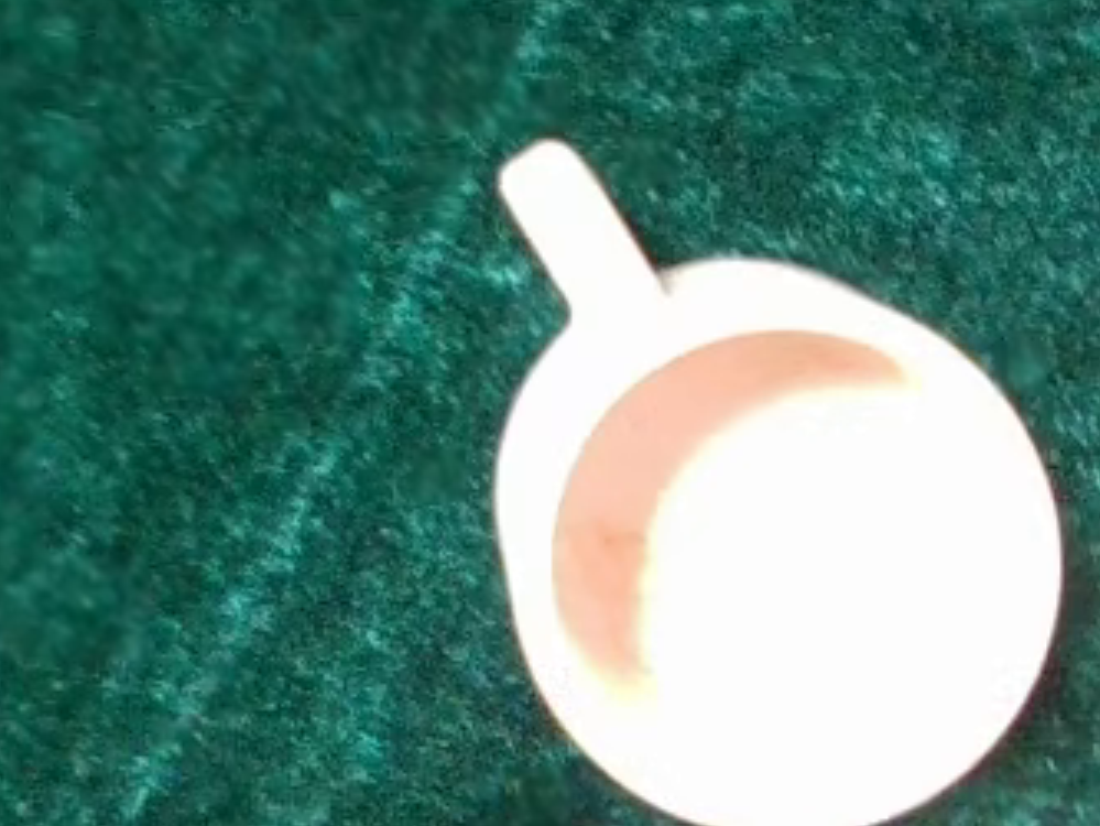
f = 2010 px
(1) The cup: how wide?
Solution: 6.0 cm
(2) Estimate how far from the lens the cup is.
Solution: 23.5 cm
